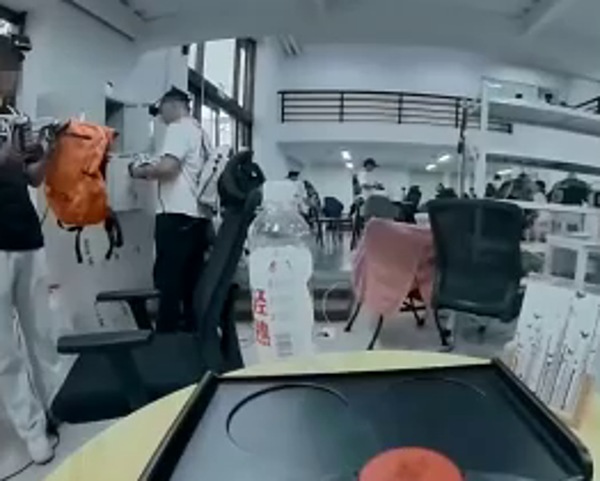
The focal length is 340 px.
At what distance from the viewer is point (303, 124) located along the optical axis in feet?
18.21

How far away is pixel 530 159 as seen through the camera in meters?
2.49

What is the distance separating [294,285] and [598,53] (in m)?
4.22

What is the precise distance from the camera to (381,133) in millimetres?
5291

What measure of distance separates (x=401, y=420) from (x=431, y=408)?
26mm

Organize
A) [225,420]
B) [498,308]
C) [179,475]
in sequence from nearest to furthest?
[179,475], [225,420], [498,308]

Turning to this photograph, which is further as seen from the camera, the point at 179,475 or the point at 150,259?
the point at 150,259

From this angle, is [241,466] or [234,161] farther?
[234,161]

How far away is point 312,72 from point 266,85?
73.3cm

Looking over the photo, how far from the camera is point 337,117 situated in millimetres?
5393

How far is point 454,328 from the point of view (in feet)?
7.16

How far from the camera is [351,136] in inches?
213.91

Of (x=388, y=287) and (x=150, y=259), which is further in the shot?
(x=150, y=259)

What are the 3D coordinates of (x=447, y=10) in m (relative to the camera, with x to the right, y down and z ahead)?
(1.231, -2.263, 2.899)

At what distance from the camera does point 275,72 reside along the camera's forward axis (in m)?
5.49

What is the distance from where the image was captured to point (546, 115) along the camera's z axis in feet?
8.05

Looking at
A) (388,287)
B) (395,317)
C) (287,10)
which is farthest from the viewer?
(287,10)

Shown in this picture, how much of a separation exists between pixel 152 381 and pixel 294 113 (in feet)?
17.02

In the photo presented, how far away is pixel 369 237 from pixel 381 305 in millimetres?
420

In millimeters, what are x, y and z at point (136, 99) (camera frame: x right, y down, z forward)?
(-1685, -1428, 3561)

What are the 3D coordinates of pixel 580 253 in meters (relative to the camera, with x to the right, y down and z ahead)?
(1.995, 0.014, 1.972)

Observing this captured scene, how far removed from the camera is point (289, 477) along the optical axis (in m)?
0.16

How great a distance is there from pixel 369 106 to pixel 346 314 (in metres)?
3.71
